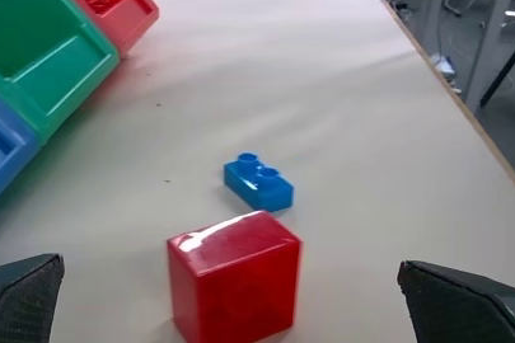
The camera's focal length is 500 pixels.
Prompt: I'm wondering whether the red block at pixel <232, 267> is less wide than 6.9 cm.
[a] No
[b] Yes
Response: [b] Yes

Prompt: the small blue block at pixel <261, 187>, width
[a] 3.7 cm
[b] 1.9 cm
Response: [b] 1.9 cm

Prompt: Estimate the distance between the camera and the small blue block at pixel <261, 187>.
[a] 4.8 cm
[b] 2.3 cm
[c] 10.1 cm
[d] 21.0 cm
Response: [d] 21.0 cm

